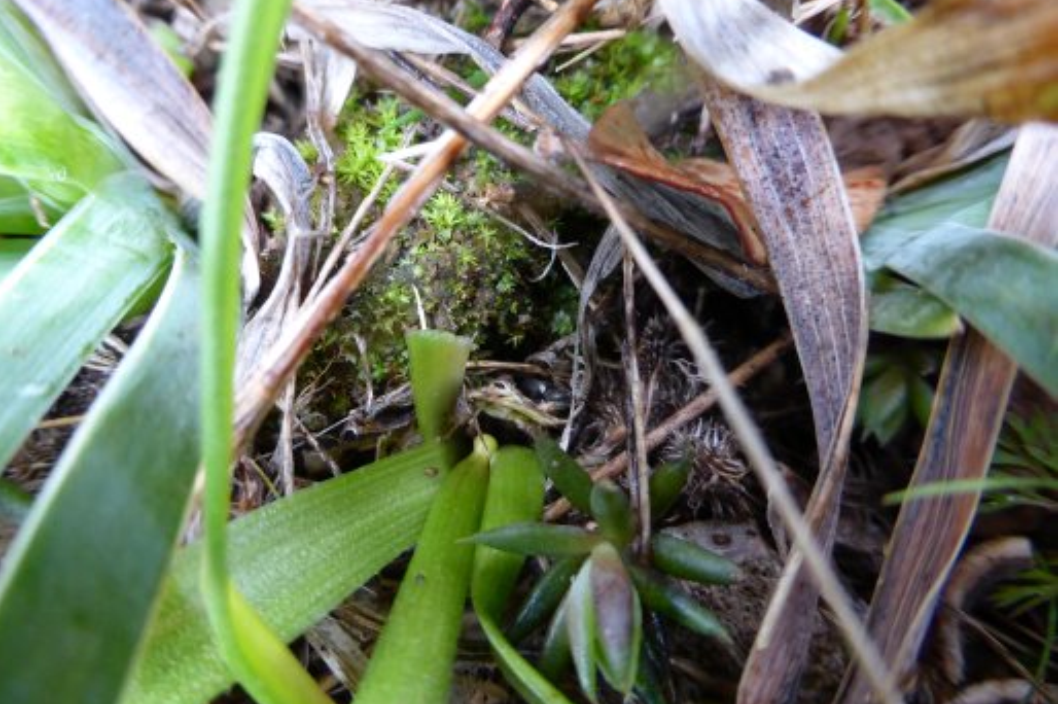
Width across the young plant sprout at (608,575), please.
2.6 cm

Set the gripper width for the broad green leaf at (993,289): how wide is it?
0.9 cm

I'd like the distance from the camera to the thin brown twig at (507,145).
11.9 cm

